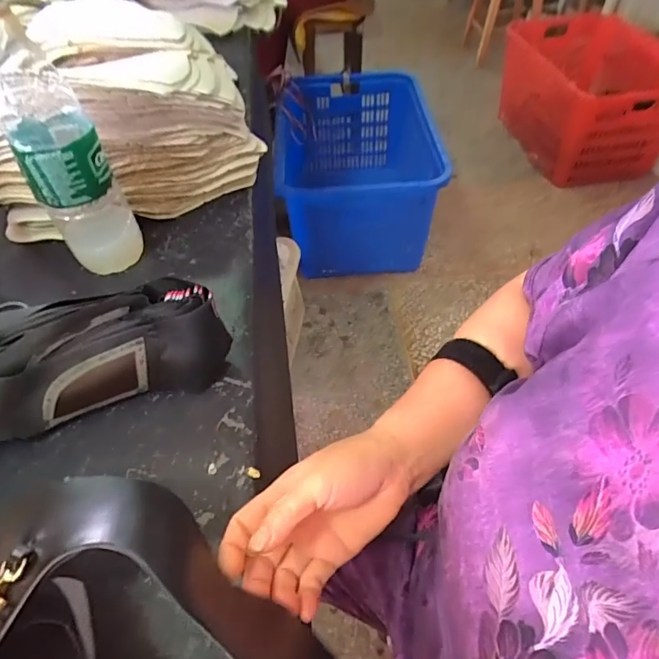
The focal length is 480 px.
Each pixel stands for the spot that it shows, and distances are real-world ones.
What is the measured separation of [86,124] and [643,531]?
0.46m

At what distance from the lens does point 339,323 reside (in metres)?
1.34

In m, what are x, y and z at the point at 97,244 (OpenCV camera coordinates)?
(-0.216, -0.079, 0.449)

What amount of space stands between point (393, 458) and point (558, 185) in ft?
5.56

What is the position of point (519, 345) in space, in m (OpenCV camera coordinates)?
(0.129, 0.011, 0.328)

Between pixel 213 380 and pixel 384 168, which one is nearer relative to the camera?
pixel 213 380

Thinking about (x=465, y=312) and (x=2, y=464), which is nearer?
(x=2, y=464)

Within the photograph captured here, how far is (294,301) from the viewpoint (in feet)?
3.49

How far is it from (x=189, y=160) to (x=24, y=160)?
16.7cm

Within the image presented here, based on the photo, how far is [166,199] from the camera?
0.51 meters

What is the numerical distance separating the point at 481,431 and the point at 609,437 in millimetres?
74

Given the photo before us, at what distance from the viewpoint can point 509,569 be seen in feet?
0.70

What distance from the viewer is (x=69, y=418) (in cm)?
35.9

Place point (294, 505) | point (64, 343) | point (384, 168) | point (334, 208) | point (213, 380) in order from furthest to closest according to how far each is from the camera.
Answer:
1. point (384, 168)
2. point (334, 208)
3. point (213, 380)
4. point (64, 343)
5. point (294, 505)

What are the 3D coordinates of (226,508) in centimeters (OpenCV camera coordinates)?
(-6.8, 11.9, 32.0)

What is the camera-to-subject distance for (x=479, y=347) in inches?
13.00

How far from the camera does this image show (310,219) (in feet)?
4.05

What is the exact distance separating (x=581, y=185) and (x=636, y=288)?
1.75 meters

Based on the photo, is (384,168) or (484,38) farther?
(484,38)

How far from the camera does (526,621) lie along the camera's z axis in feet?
0.65

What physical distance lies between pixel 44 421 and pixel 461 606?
0.30 meters

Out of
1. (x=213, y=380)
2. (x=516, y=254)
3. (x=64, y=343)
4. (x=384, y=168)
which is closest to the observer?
(x=64, y=343)

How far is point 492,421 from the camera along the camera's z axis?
0.26 metres
